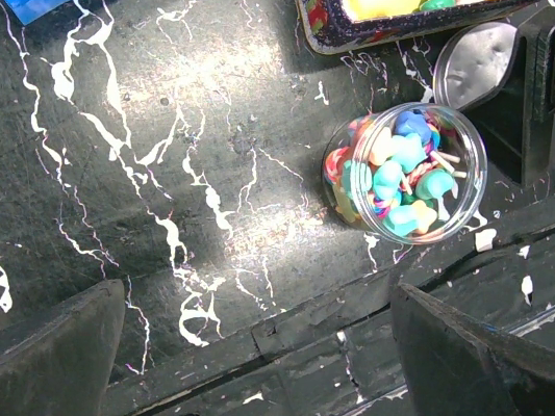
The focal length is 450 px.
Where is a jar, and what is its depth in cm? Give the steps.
Location: (357, 150)
Opposite edges: (322, 173), (486, 173)
Size in pixels = 486 - 322 = 164 px
Real size ~ 10.1 cm
Distance from the camera = focal length * real size / size in pixels = 450 * 10.1 / 164 = 27.7 cm
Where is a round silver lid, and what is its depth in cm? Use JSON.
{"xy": [474, 56], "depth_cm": 32.1}
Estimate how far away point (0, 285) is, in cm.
26.4
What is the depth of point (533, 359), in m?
0.08
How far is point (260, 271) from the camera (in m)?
0.30
